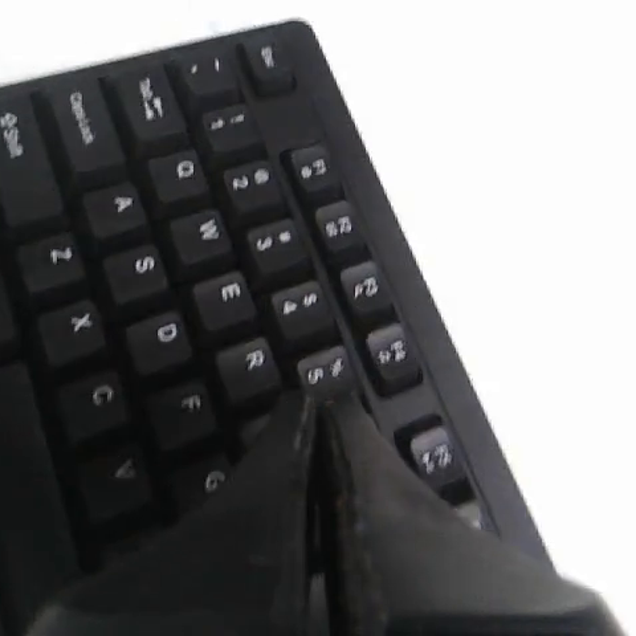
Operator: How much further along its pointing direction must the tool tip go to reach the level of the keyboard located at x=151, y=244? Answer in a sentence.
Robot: Only counting the approach direction, the keyboard is forward of the fingertip plane by 0.067m.
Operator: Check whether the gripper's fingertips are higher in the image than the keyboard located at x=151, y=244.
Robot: No.
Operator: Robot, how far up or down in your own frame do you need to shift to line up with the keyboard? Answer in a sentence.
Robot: Measured in the wrist cam image, the keyboard's vertical distance from the end effector's aim line is 0.024m up.
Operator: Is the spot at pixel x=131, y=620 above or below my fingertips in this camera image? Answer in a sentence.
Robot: The spot at pixel x=131, y=620 appears below the fingertips in the camera image.
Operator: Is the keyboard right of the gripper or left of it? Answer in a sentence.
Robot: To bring the tool in line with the keyboard, nudge it left.
